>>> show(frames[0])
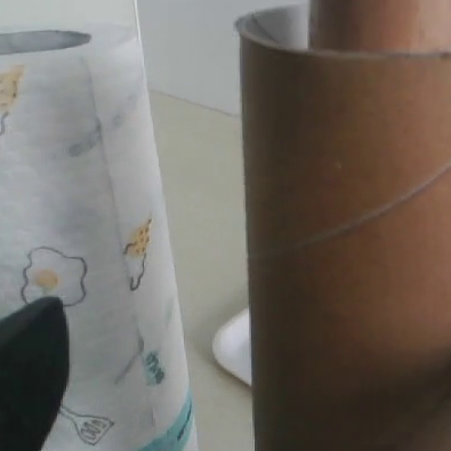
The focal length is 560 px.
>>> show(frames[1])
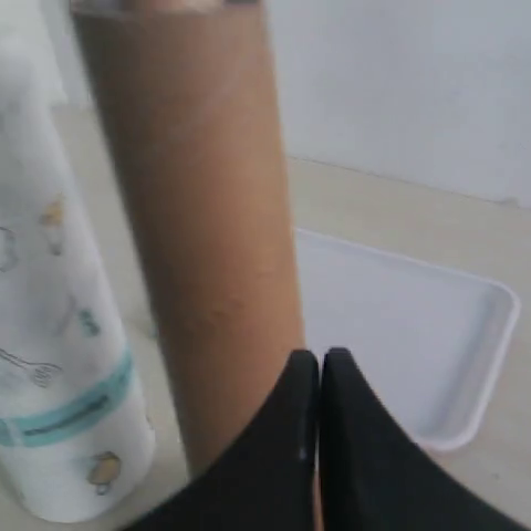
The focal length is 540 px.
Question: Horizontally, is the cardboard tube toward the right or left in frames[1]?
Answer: Left

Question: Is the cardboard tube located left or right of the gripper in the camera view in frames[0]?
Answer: Right

